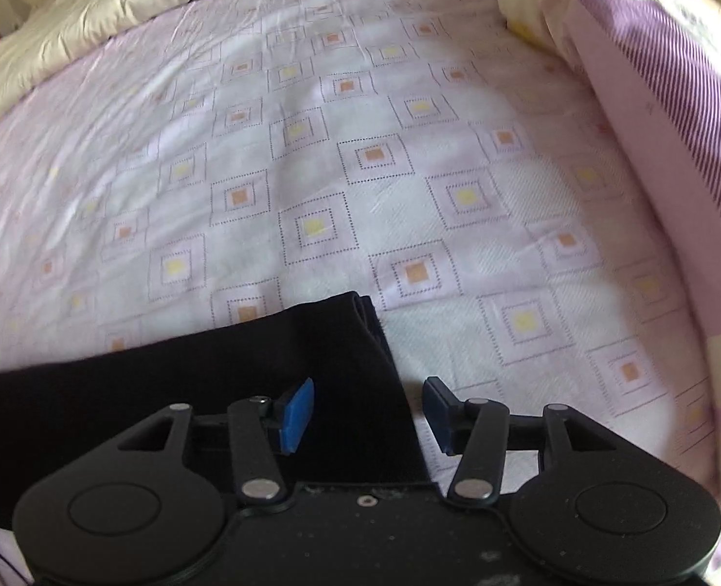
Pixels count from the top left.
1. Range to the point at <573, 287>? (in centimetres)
16.3 cm
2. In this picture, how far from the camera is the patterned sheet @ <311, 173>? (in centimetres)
20.8 cm
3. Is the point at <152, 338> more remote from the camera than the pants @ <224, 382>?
yes
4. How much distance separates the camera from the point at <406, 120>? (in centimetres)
22.0 cm
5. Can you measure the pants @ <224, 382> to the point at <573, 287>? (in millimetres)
175 mm
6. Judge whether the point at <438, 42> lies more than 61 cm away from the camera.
no
